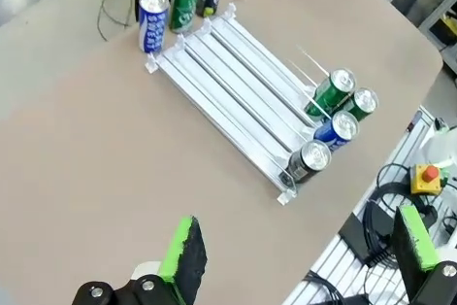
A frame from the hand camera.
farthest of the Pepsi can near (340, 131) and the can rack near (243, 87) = can rack
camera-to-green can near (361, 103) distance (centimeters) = 60.7
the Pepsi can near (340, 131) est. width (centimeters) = 6.5
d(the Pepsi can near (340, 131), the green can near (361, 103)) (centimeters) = 7.6
